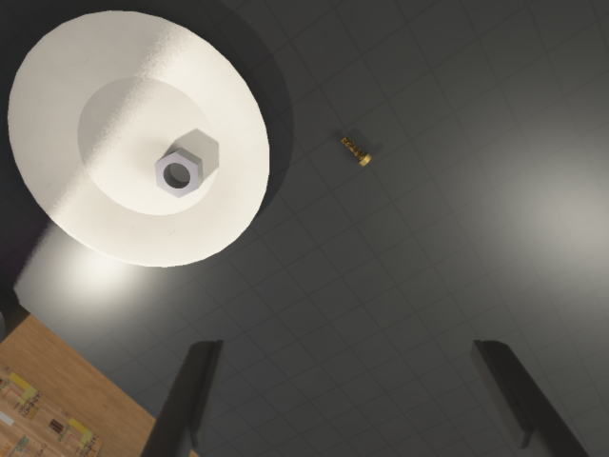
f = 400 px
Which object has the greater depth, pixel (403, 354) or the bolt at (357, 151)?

Pixel (403, 354)

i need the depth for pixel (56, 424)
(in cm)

Around 138.5 cm

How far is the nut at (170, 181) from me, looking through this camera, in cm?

Around 31.7 cm

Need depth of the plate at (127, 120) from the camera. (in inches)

Around 12.1 in

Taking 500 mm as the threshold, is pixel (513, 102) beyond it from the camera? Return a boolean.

False

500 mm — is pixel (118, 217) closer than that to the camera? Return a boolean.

True

